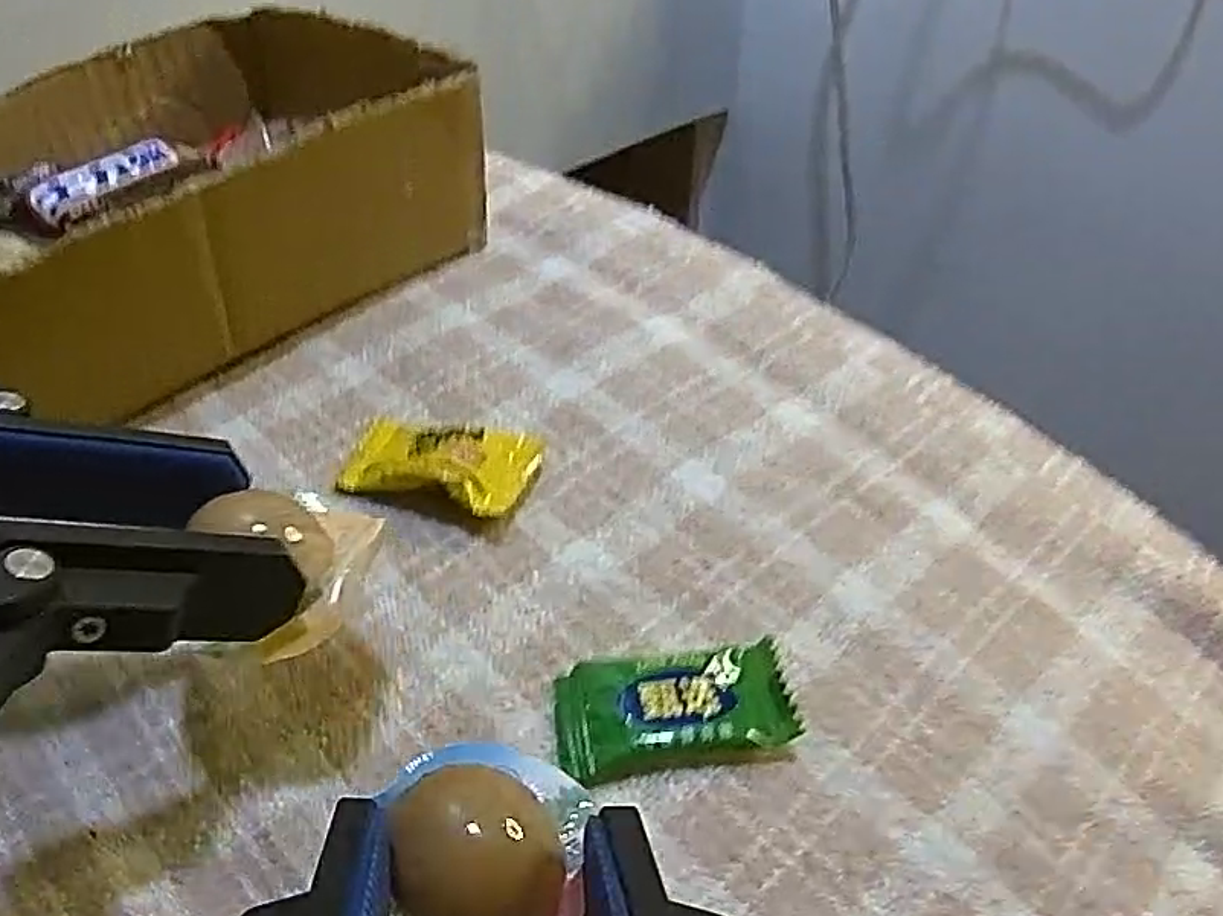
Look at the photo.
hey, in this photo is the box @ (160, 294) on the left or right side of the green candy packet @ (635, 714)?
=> Left
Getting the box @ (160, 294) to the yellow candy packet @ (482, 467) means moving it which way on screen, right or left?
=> Right
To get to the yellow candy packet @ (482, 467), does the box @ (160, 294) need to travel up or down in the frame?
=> Down
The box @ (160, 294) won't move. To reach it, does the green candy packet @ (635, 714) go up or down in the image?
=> Up
